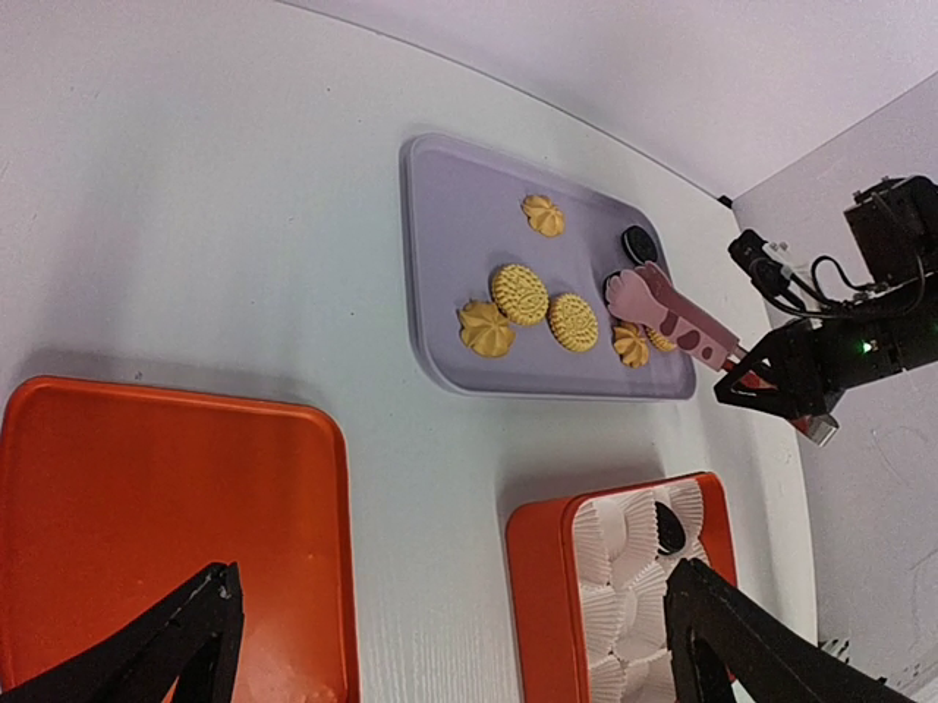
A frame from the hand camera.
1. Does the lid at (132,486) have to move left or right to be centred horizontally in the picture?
right
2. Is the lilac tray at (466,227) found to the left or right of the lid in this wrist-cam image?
right
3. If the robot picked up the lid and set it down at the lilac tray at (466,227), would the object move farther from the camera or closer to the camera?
farther
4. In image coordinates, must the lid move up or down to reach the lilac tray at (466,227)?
up
